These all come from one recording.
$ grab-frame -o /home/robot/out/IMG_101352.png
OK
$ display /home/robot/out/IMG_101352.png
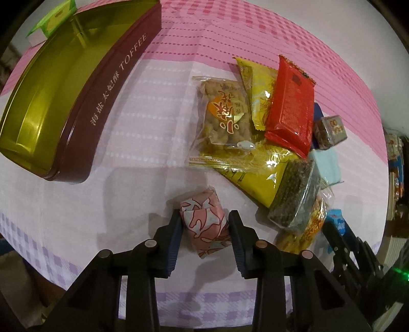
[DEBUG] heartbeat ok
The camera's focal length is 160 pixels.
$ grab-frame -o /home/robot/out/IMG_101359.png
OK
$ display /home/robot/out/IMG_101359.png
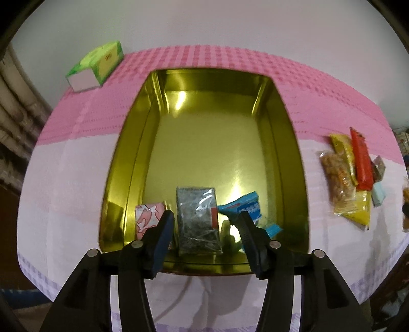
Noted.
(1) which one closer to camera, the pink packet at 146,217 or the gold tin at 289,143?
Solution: pink packet
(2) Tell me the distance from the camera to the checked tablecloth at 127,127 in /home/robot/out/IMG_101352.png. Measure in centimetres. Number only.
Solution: 12.5
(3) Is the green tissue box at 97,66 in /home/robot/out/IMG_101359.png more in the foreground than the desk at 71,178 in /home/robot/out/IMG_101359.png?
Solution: no
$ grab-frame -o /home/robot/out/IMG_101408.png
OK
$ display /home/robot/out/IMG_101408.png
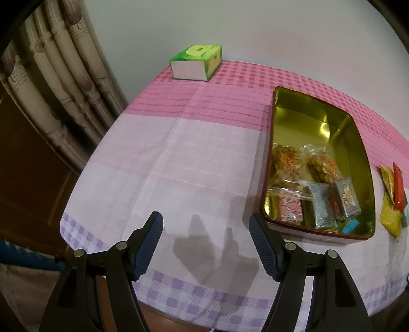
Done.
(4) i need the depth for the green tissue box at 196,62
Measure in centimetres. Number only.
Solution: 28.8
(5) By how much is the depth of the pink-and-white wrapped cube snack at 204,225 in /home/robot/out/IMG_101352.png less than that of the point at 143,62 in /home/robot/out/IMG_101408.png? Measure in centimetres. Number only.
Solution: 36.7
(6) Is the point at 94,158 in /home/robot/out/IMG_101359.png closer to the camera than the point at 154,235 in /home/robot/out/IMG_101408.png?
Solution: no
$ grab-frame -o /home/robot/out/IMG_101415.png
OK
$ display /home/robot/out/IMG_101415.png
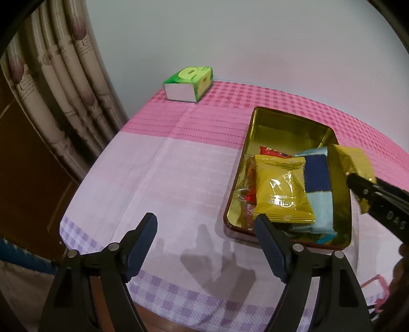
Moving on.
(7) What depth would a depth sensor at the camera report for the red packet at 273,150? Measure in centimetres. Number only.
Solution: 22.7
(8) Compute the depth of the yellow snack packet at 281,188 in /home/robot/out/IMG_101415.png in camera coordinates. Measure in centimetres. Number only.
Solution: 15.4
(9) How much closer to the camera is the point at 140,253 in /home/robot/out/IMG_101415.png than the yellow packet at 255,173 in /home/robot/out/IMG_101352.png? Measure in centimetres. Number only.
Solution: 5.0
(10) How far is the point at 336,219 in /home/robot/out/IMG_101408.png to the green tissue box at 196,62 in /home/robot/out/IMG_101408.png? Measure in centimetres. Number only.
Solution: 38.2
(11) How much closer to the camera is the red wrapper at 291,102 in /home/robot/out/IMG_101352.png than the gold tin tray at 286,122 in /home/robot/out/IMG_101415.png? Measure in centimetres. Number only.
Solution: 15.1
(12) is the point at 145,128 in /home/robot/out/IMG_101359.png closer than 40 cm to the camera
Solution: yes
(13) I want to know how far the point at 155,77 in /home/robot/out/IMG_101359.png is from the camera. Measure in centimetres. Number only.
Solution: 18.6
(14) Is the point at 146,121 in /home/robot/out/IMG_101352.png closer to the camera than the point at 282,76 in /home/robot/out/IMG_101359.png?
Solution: yes
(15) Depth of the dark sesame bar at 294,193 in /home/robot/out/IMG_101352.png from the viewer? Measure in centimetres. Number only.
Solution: 11.0
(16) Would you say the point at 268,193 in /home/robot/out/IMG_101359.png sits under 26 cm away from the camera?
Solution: yes
